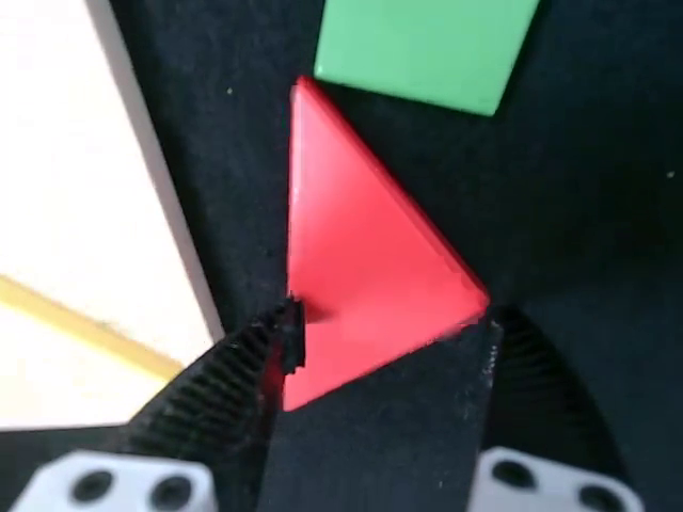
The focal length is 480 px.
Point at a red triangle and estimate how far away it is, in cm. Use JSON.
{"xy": [363, 268], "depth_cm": 11.8}
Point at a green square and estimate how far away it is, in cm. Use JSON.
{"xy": [427, 48], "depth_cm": 8.8}
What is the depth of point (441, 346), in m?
0.141
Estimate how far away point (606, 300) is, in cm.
12.8
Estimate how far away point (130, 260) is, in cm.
12.6
